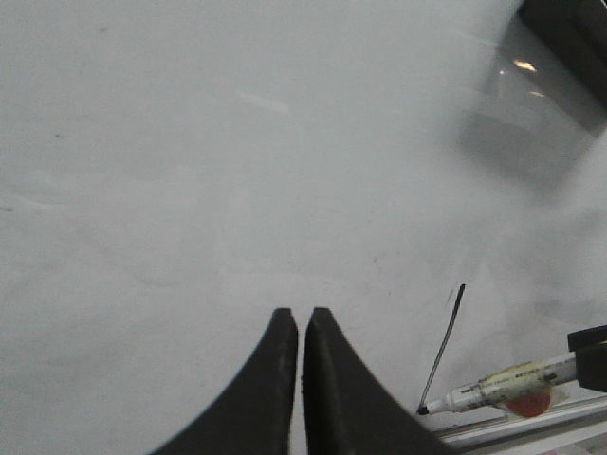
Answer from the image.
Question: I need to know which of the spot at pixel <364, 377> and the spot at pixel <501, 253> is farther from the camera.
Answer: the spot at pixel <501, 253>

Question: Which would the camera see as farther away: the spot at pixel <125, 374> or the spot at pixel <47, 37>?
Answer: the spot at pixel <125, 374>

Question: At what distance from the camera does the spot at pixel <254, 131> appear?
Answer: 18.5 cm

